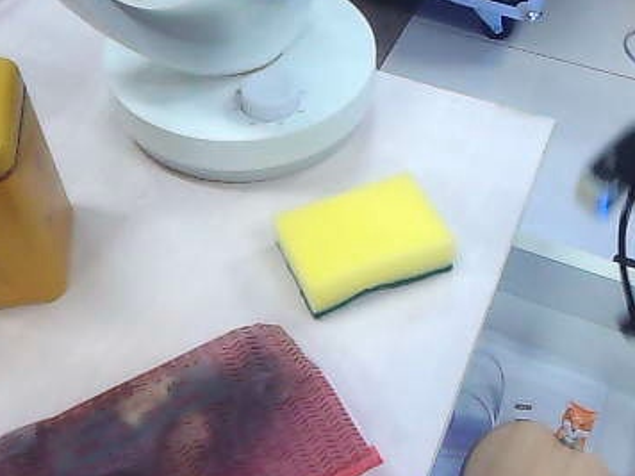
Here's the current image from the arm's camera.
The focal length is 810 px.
Give me the range from the camera to the surface at (352, 238). Use cm. Roughly is fine.
52 centimetres
Estimate depth: the surface at (511, 334). Use cm. Roughly is fine.
70 centimetres
How far into the scene is the surface at (268, 134), counting from the camera, in cm? Roughly is fine.
56 centimetres
